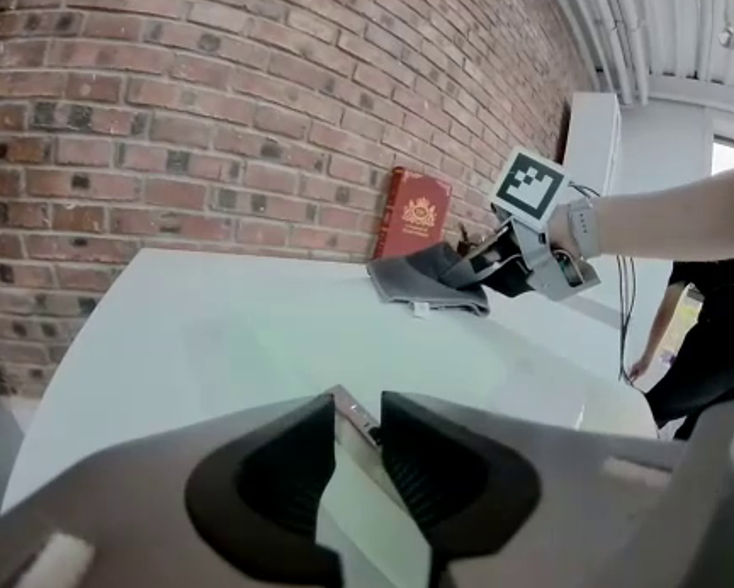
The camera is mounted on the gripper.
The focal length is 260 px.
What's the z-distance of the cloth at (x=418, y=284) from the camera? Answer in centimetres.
approximately 34.4 centimetres
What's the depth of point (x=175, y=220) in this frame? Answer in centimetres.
approximately 40.7 centimetres
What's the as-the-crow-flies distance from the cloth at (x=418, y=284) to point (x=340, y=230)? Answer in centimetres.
approximately 34.8 centimetres
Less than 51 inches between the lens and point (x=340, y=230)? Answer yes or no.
yes
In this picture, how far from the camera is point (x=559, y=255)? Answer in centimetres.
approximately 23.8 centimetres
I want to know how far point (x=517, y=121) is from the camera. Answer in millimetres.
approximately 893 millimetres
